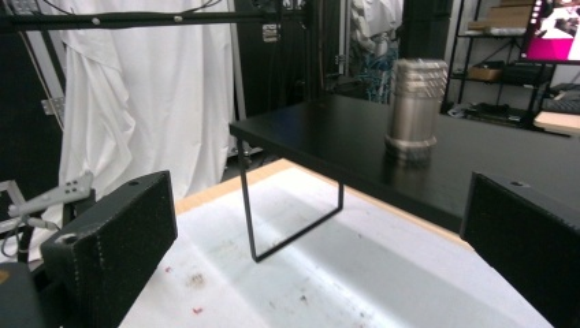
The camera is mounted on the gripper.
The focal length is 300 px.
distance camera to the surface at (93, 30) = 1.38 meters
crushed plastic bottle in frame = no
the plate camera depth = no plate in view
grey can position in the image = (415, 111)
